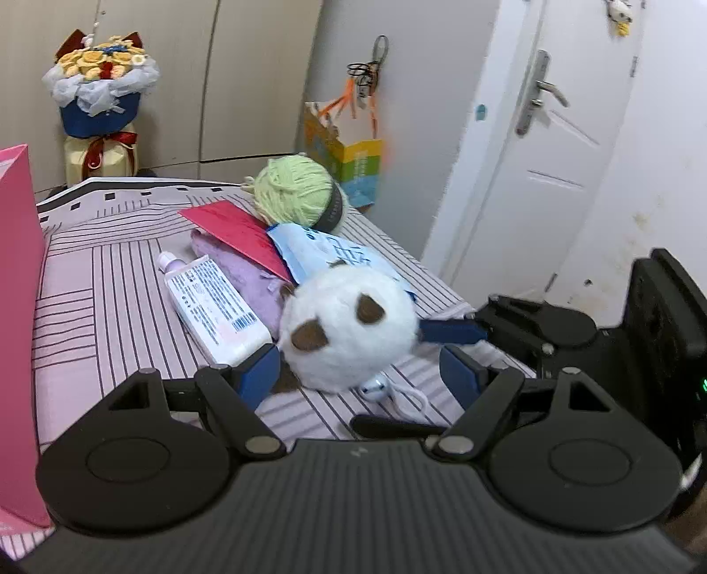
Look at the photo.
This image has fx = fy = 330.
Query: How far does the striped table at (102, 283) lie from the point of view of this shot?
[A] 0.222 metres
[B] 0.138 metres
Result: A
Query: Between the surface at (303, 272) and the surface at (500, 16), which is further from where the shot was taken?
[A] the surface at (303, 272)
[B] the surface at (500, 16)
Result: B
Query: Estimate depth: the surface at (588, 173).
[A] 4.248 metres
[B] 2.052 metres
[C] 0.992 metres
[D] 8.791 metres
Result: C
